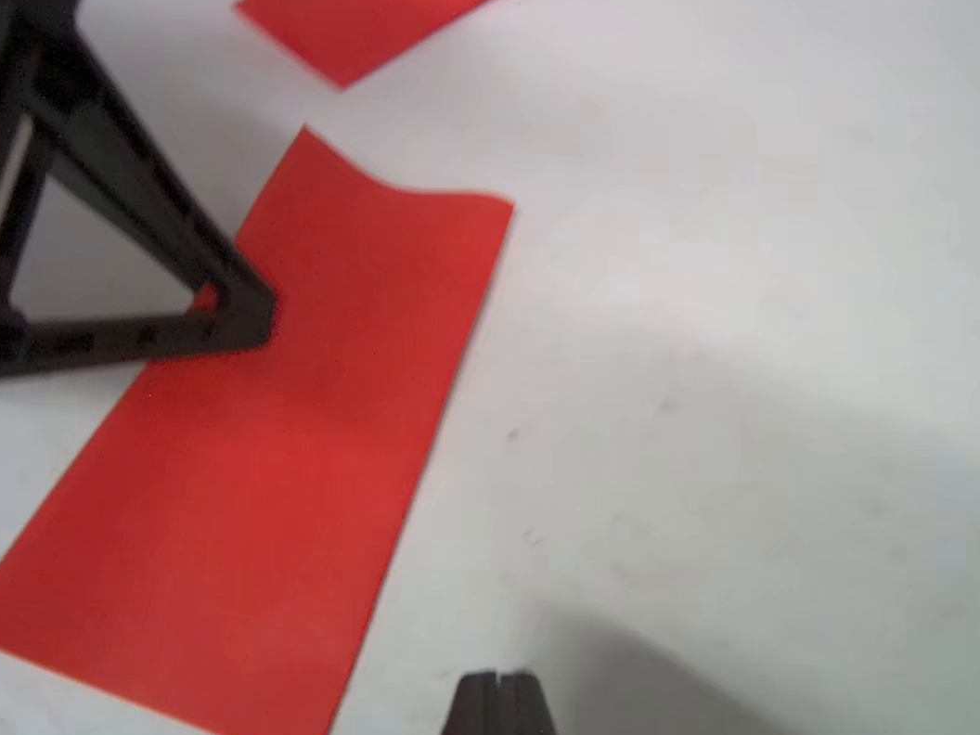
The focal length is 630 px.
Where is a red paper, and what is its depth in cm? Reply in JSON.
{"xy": [190, 573], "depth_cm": 13.9}
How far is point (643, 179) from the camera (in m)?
0.212
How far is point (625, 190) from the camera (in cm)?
20.9
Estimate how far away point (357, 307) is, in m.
0.179
